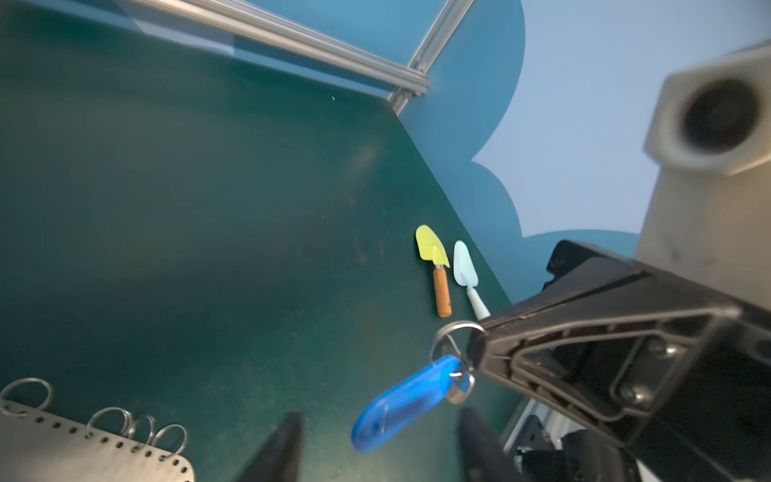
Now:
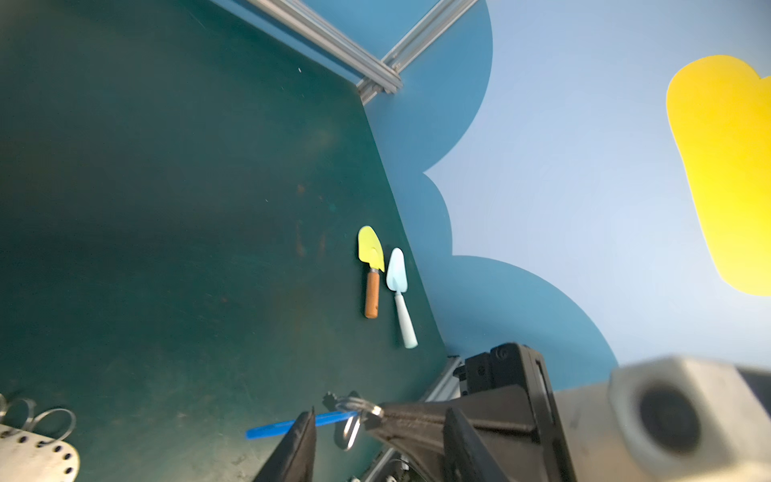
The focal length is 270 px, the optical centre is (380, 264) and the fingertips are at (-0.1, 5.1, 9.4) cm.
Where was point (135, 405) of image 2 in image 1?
[235, 420]
